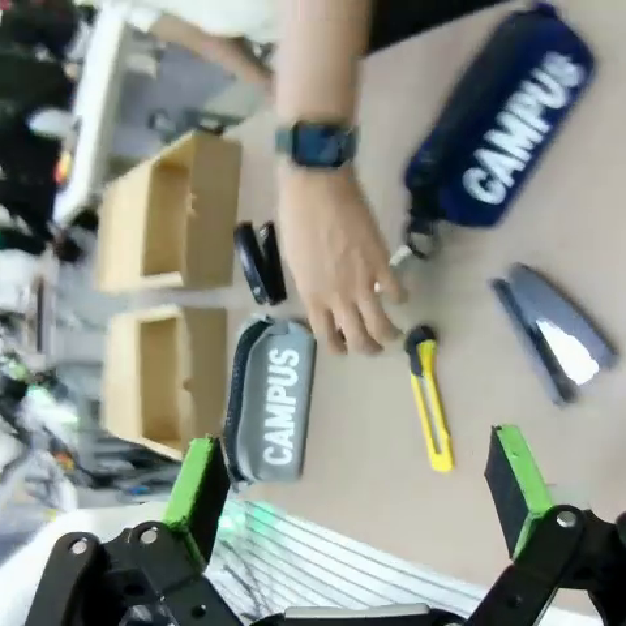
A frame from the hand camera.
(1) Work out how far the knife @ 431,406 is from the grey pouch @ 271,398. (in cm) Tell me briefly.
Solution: I get 21.5 cm.
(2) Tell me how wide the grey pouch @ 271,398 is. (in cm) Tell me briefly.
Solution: Probably around 9.8 cm.
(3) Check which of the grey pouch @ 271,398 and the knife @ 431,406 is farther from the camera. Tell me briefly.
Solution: The grey pouch, I'd say.
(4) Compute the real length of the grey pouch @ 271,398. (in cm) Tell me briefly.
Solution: It's 20.8 cm long.
